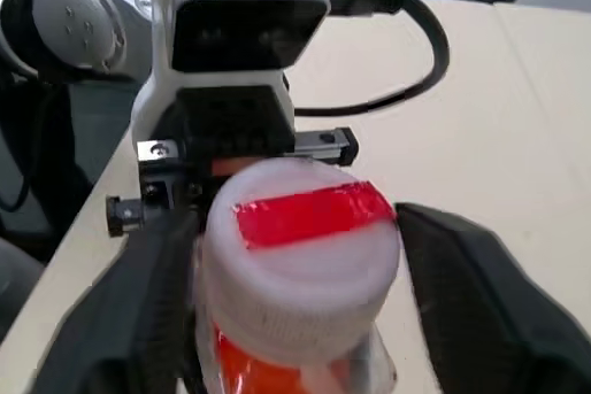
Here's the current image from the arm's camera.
Q: Give me the width of the cap, please. Use a full sentence.
A: The cap has a width of 0.040 m.
